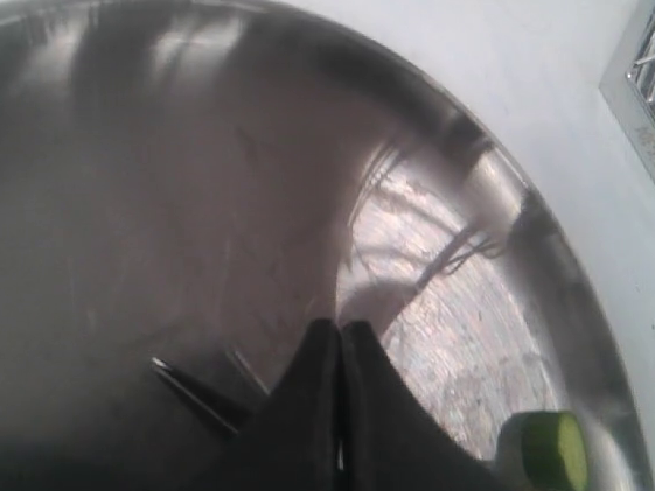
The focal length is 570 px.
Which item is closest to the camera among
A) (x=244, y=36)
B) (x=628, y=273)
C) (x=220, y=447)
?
(x=220, y=447)

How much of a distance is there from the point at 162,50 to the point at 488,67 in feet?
0.528

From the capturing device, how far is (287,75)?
0.551 ft

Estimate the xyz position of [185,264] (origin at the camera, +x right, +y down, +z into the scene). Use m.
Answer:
(-0.034, 0.004, 0.137)

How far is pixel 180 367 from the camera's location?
0.428 feet

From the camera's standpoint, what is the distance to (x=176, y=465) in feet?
0.410

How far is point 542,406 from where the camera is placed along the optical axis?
206 mm

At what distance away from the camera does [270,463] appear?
0.232 ft

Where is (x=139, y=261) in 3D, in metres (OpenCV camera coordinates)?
(-0.042, 0.004, 0.131)

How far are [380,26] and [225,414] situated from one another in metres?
0.151

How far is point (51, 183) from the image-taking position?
0.402 ft

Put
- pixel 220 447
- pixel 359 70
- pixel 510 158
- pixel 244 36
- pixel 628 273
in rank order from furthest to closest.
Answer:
pixel 628 273 → pixel 510 158 → pixel 359 70 → pixel 244 36 → pixel 220 447

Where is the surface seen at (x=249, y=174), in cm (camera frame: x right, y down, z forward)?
(-2.1, -1.9, 15.4)

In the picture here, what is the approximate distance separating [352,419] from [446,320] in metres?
0.108

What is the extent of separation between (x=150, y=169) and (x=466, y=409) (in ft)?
0.390

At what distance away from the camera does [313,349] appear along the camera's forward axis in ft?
0.338

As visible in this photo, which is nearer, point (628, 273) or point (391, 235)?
point (391, 235)

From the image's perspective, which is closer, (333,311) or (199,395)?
(199,395)

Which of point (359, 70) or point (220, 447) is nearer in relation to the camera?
point (220, 447)

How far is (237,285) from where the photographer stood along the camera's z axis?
0.144 meters

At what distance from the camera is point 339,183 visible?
0.173 metres

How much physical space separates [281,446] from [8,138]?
3.44 inches

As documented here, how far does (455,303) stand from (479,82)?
0.352 feet
